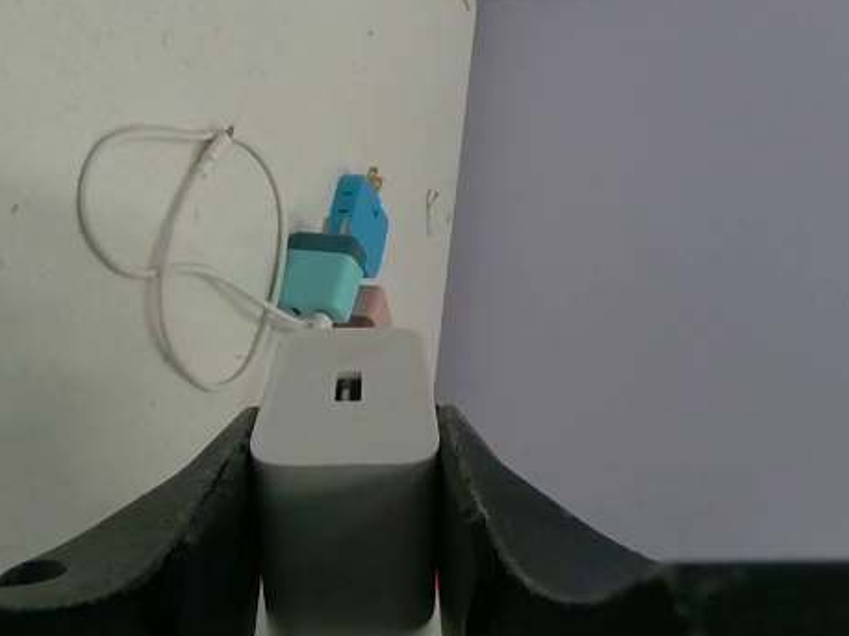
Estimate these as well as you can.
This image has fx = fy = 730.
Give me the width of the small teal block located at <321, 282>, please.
4.1 centimeters
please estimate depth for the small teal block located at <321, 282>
39.4 centimeters
